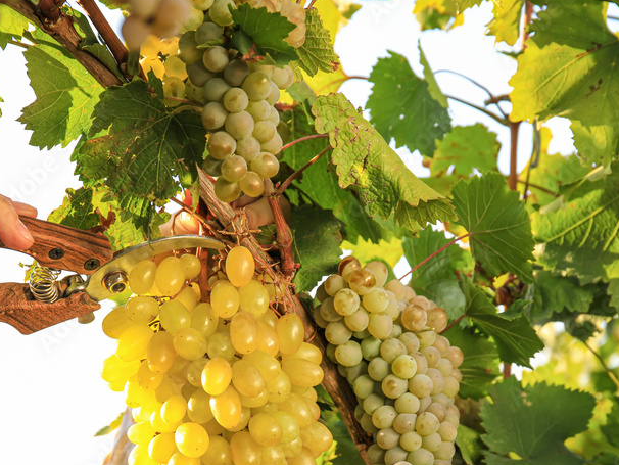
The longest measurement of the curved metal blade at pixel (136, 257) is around 0.062 m.
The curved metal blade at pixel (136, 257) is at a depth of 0.412 m.
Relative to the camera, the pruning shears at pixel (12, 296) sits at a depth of 0.451 m.
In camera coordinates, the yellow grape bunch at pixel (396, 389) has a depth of 0.469 m.
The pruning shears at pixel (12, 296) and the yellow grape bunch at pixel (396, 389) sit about 0.190 m from each other.
